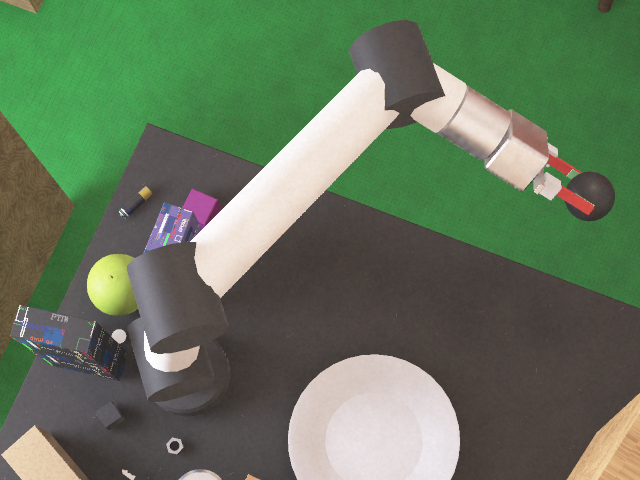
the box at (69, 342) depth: 5 ft.
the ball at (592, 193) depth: 5 ft.
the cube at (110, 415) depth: 5 ft.
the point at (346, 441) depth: 5 ft.
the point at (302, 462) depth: 5 ft.
